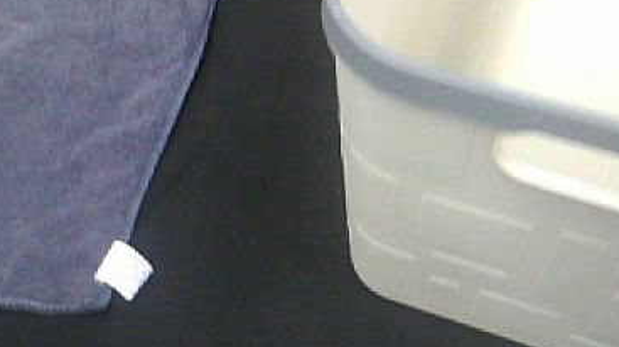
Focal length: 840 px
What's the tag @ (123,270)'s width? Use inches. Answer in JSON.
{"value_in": 1.0}
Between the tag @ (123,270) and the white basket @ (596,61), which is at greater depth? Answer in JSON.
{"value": "white basket"}
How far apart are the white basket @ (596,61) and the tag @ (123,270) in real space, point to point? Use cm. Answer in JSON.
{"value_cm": 32.6}
